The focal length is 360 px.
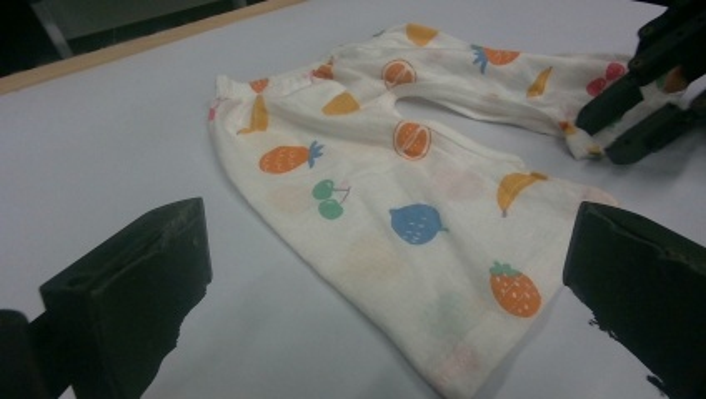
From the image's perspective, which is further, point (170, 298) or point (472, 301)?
point (472, 301)

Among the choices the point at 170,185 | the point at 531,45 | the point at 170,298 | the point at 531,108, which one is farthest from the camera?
the point at 531,45

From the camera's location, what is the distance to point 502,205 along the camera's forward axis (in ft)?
0.684

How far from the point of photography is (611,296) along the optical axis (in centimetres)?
7.5

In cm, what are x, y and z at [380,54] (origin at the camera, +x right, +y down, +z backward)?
(2.3, -12.6, -31.0)

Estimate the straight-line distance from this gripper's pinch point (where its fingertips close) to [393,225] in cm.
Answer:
8.7

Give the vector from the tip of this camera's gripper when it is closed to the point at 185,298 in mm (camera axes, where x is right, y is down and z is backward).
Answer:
(-44, 13, 39)

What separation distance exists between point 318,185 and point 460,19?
12.41 inches

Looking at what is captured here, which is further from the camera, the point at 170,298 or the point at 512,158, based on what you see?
the point at 512,158

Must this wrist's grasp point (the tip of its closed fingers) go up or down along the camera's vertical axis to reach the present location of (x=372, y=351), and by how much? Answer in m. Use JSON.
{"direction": "down", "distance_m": 0.057}

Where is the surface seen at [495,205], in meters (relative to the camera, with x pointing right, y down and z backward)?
(0.082, 0.003, -0.209)

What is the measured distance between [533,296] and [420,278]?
53mm

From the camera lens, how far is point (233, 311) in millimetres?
165

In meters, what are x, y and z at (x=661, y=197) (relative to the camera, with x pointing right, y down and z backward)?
(0.184, -0.002, -0.214)

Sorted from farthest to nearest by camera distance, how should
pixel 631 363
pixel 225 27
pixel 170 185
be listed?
1. pixel 225 27
2. pixel 170 185
3. pixel 631 363

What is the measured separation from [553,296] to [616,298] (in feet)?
0.350

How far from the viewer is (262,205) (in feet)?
0.690

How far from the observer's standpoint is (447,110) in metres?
0.280

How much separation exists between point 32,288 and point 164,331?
6.36 inches

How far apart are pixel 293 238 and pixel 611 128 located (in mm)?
222

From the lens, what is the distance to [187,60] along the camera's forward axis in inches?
13.72

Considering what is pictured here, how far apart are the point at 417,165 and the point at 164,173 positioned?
0.163m

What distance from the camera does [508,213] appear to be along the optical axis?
0.671 feet

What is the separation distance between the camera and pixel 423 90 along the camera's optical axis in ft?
0.930

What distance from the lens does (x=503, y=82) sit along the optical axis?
0.972ft

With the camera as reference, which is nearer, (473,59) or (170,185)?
(170,185)

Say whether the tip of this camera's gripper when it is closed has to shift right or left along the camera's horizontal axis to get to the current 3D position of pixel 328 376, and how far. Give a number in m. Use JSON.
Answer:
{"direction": "left", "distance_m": 0.019}
